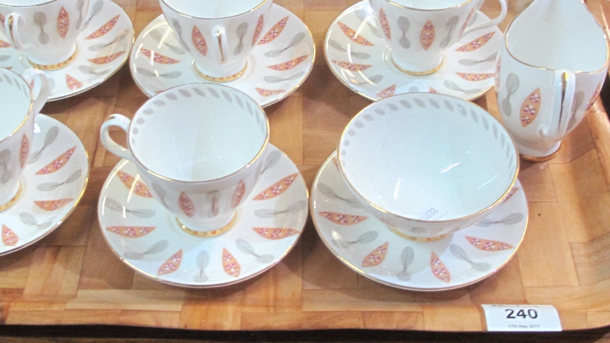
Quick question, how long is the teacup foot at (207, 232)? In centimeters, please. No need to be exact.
4 cm
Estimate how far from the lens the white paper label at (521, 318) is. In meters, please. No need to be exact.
0.64 m
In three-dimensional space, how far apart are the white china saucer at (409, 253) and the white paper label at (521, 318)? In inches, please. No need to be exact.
3 in
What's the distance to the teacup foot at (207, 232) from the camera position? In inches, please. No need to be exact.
27 in
